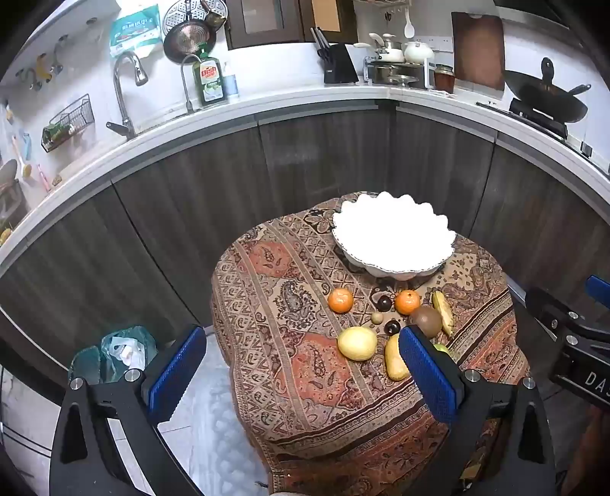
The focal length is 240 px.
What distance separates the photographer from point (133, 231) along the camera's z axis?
512 millimetres

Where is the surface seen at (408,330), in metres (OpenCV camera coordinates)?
(0.052, 0.035, 0.103)

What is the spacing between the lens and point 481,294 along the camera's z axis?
1.274 ft

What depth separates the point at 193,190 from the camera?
53.8cm

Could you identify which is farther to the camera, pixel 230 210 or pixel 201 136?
pixel 230 210

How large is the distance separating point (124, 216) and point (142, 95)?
63.0 centimetres

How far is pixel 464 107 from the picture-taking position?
37.3cm

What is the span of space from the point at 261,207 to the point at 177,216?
0.792 ft

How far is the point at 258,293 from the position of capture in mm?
465

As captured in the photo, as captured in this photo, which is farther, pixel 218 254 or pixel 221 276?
pixel 218 254

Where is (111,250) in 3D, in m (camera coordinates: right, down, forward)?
(-0.539, -0.022, 0.501)

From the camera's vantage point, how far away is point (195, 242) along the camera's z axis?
0.630 meters

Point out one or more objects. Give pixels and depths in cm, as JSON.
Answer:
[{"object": "bowl", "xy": [393, 237], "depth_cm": 54.0}]

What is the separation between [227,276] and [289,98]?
45.4 cm

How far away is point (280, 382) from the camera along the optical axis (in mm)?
329

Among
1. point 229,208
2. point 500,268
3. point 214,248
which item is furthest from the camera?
point 214,248

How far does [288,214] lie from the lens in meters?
0.722

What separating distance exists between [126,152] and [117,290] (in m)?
0.438
